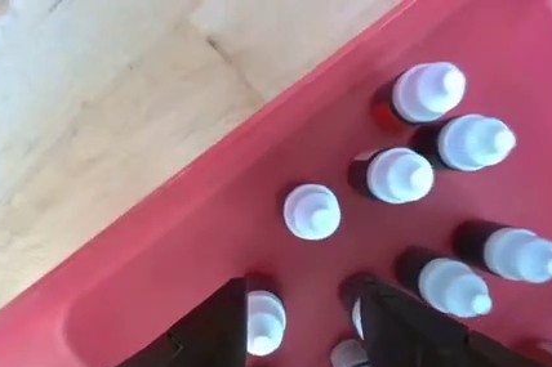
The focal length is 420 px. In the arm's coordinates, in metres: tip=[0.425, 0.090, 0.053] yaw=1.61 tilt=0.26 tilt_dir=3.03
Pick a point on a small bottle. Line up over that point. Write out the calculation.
Small bottle: pixel (502, 249)
Spot straight below the gripper: (292, 261)
Gap right in the image: about 0.066 m
Gap up in the image: about 0.009 m
Image right, in the arm's axes = (cos(yaw), sin(yaw)) = (cos(1.61), sin(1.61)) = (-0.039, 0.999)
Image up, in the arm's axes = (-sin(yaw), cos(yaw)) = (-0.999, -0.039)
Move = gap right * image right + gap up * image up = 0.066 * (-0.039, 0.999) + 0.009 * (-0.999, -0.039) = (-0.012, 0.066) m
New position = tip + move = (0.425, 0.090) + (-0.012, 0.066) = (0.413, 0.156) m
Distance to move = sqrt((-0.012)^2 + 0.066^2) = 0.067 m
Lined up to begin with (within 0.02 m)? 0.067 >= 0.02, so no
